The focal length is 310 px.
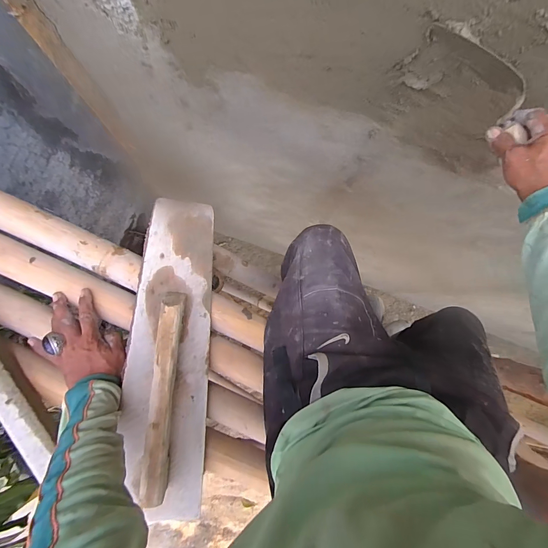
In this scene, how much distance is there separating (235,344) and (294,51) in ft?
1.817

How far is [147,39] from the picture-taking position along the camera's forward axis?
70.7 centimetres

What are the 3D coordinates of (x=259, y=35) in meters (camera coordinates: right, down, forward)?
(-0.026, -0.438, 0.575)

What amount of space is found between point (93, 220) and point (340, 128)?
2.425 meters

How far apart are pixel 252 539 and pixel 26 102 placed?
2.059 m

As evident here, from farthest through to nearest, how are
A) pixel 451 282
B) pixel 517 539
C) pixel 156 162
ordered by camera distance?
pixel 451 282 → pixel 156 162 → pixel 517 539

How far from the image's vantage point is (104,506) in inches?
13.49

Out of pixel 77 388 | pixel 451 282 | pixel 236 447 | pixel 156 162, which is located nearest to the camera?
pixel 77 388

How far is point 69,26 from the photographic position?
30.48 inches

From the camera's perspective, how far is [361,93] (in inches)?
24.73

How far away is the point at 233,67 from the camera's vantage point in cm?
69.4

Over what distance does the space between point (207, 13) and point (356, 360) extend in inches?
26.01

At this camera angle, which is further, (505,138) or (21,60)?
(21,60)

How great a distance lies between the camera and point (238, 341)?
0.586m

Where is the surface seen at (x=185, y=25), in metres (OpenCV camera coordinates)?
(-0.174, -0.491, 0.618)

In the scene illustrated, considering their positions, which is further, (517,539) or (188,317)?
(188,317)

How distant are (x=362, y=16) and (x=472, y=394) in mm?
623

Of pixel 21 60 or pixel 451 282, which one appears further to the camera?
pixel 451 282

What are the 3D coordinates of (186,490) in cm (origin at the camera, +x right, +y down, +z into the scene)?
(-14.7, 36.3, 52.4)

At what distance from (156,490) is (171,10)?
2.735ft

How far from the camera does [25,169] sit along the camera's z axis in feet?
5.570

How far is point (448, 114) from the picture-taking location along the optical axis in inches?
23.72

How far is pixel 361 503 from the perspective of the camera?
0.284 metres
